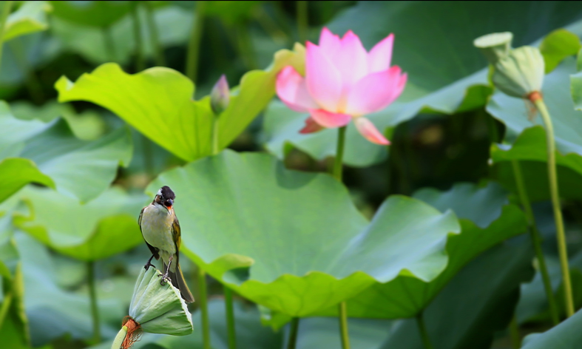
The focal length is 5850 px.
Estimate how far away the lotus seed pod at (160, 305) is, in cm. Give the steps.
Edges: (152, 267), (152, 333)
Actual size ~ 8.5 cm
Size in pixels = 333 - 267 = 66 px
Distance = focal length * actual size / size in pixels = 5850 * 8.5 / 66 = 753.4 cm
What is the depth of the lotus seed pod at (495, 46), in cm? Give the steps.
Edges: (473, 44), (511, 44)
Actual size ~ 5.9 cm
Size in pixels = 511 - 473 = 38 px
Distance = focal length * actual size / size in pixels = 5850 * 5.9 / 38 = 908.3 cm
